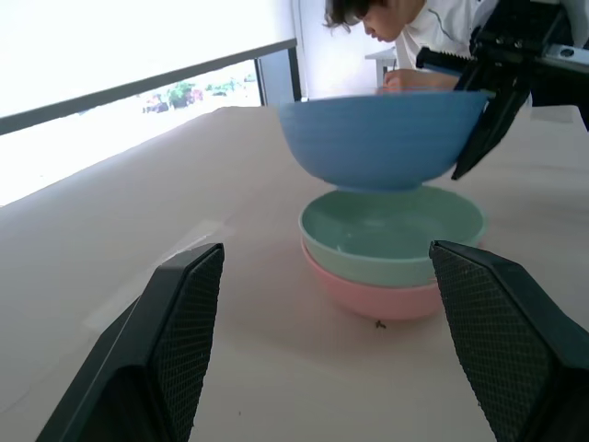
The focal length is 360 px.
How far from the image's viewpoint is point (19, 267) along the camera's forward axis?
39.7cm

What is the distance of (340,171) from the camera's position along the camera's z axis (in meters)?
0.235

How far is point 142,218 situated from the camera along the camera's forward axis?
45.7 cm

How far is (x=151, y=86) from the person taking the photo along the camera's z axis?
3.340 ft

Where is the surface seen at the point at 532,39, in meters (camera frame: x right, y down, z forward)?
(0.143, -0.110, 0.215)

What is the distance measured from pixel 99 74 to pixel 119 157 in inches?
14.69

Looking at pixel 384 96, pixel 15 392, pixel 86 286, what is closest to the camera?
pixel 384 96

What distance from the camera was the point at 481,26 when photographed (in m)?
0.244

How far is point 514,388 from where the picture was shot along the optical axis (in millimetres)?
65

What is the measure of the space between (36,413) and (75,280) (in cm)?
15.0

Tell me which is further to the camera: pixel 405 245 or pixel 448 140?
pixel 405 245

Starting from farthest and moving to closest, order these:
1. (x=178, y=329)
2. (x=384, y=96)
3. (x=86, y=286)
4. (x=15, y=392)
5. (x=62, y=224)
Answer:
1. (x=62, y=224)
2. (x=86, y=286)
3. (x=15, y=392)
4. (x=384, y=96)
5. (x=178, y=329)

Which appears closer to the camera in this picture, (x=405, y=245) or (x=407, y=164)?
(x=407, y=164)

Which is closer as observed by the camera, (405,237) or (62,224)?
(405,237)

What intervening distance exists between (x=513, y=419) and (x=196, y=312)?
2.50 inches

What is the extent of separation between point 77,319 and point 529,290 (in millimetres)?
347

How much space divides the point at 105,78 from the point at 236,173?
620 mm

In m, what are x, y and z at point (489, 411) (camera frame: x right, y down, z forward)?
(0.039, 0.038, 0.073)

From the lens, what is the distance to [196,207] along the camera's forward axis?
1.526 feet

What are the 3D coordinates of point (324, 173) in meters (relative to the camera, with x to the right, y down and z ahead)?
(0.020, -0.033, 0.245)

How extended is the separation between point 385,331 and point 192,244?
226 mm

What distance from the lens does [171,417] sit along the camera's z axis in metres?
0.063

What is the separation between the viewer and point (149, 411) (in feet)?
0.198
